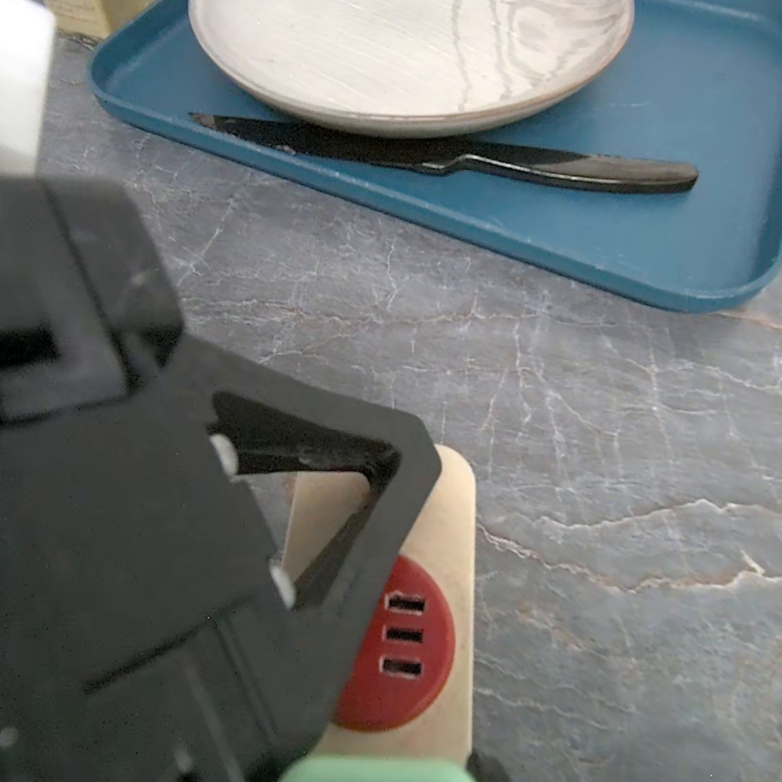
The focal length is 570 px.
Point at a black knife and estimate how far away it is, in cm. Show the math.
Location: (457, 162)
Opposite edges: (216, 131), (696, 181)
Size in the image = √((696 − 216)² + (181 − 131)²) = 483 px
Actual size ≈ 20.2 cm
Depth = focal length × actual size ÷ size in the image = 570 × 20.2 ÷ 483 = 23.8 cm
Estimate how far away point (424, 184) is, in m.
0.237
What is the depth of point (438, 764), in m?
0.071
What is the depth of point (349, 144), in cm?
24.2
